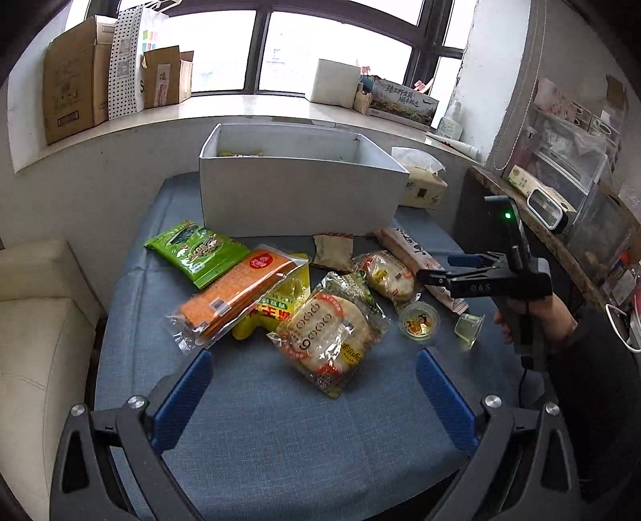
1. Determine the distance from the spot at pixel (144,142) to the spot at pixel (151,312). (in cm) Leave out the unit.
39.8
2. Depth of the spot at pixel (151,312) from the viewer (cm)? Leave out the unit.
22.5
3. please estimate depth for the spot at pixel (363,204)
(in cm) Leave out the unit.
34.1
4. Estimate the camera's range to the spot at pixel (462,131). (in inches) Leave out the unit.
26.2
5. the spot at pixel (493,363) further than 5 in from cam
yep
